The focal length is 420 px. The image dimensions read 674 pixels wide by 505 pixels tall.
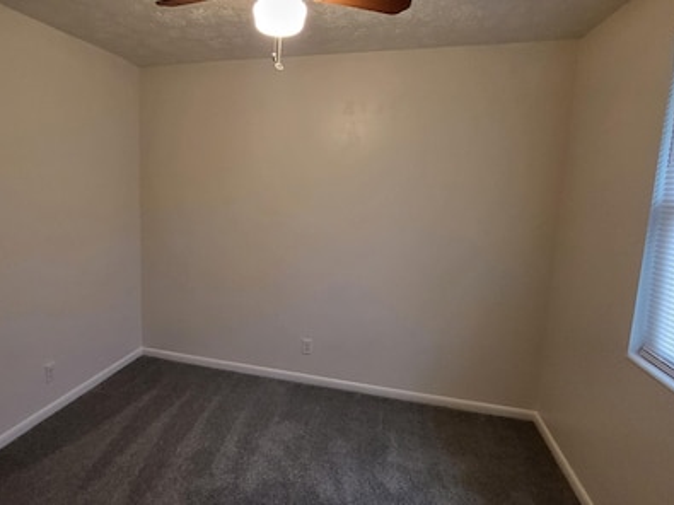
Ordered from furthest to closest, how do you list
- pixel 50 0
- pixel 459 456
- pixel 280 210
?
pixel 280 210, pixel 459 456, pixel 50 0

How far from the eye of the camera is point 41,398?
2301 mm

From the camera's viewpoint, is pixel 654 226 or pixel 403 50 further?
pixel 403 50

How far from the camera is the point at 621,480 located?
1.94 m

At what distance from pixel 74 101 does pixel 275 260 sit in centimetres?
172

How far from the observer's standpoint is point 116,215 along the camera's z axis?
290 cm

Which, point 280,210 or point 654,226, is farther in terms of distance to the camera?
point 280,210

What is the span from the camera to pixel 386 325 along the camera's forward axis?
10.1 feet

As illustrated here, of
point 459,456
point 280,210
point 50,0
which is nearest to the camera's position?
point 50,0

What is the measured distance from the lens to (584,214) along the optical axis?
97.3 inches

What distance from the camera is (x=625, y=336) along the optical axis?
79.8 inches

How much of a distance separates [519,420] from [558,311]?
800 mm

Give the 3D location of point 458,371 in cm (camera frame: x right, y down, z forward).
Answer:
(78, 81, 305)

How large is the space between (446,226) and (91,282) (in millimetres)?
2456

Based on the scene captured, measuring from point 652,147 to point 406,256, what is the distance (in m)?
1.38

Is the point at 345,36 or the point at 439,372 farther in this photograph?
the point at 439,372

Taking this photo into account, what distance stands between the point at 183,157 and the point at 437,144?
1.82m

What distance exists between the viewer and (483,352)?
301 centimetres

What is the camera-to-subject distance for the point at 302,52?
9.06 ft

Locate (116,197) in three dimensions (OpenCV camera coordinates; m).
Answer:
(-1.66, -0.42, 2.88)

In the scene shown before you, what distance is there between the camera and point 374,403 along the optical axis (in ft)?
9.92

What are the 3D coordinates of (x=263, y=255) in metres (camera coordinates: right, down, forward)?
(-0.58, 0.02, 3.12)

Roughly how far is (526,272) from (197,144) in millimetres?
2419
